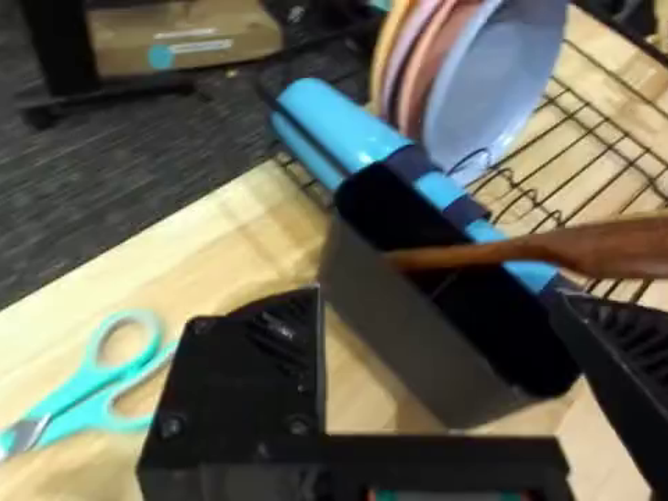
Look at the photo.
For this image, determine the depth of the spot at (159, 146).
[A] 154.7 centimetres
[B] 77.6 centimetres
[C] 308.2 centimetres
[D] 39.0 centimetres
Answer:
A
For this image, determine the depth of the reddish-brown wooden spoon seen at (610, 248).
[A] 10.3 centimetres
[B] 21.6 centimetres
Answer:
B
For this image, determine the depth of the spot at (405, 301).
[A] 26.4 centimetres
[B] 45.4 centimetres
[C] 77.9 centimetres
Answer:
A
